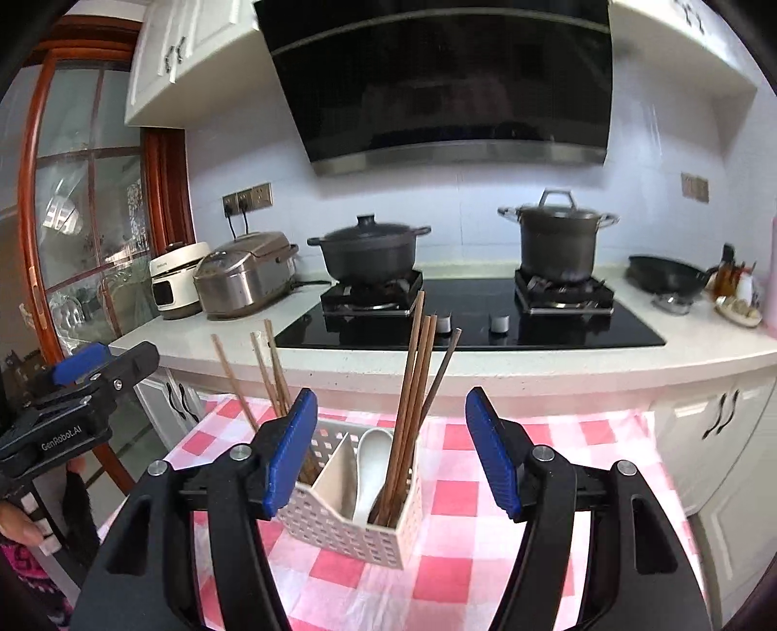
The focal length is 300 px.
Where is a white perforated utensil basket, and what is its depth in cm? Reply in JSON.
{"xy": [309, 518], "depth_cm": 22.7}
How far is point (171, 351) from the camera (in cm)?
61.3
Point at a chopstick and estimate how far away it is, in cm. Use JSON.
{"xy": [457, 334], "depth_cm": 25.0}
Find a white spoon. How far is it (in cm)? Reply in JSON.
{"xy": [373, 452], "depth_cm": 25.1}
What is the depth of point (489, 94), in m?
0.57
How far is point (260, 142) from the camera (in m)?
0.93
